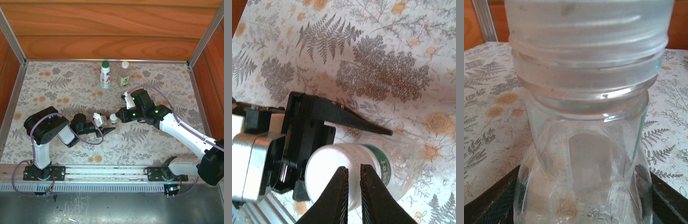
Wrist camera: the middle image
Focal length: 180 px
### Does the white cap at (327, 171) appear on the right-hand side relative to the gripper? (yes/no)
no

